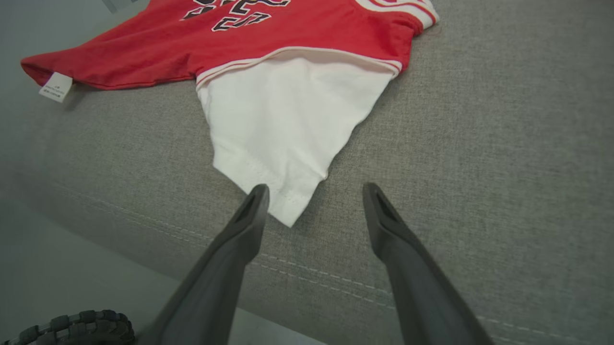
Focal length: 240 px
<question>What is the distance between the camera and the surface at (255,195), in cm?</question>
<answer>9.5 cm</answer>
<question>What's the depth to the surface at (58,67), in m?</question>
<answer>0.245 m</answer>
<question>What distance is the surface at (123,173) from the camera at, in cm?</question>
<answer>19.6 cm</answer>
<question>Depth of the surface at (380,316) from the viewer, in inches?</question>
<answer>4.6 in</answer>
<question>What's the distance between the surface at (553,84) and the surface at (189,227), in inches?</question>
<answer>9.7 in</answer>
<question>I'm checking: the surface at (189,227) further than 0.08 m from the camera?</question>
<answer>Yes</answer>
